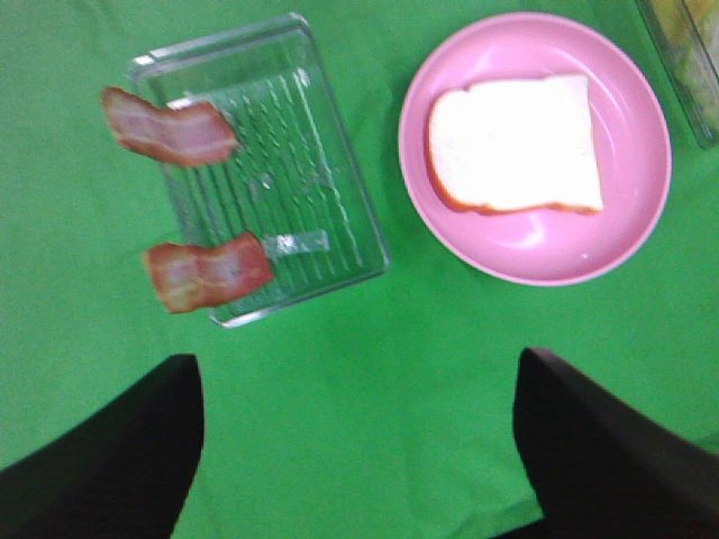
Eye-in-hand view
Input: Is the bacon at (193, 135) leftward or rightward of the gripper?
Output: left
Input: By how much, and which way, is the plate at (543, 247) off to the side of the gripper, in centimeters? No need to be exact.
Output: right: 15
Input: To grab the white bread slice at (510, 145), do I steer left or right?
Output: right
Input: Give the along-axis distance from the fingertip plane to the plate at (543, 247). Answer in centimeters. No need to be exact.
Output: 31
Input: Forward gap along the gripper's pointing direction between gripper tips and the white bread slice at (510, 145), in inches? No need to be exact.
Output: 13
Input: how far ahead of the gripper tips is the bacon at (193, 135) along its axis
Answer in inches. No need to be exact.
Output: 14
